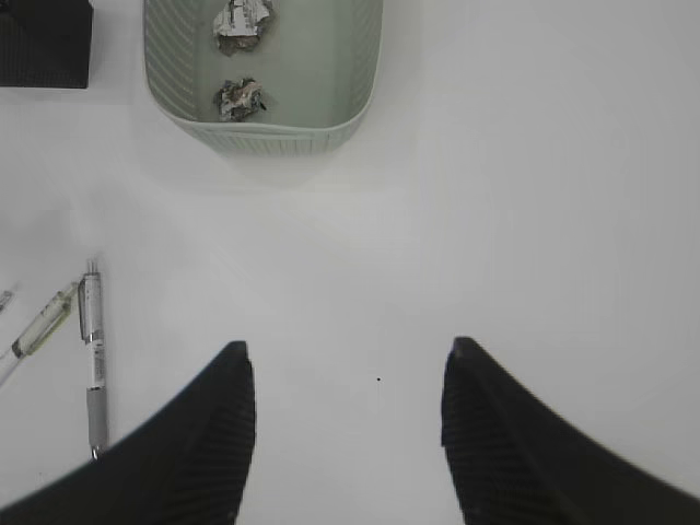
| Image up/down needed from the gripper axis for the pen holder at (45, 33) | up |
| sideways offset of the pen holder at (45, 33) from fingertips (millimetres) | left by 202 |
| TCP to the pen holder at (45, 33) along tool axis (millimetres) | 305 |
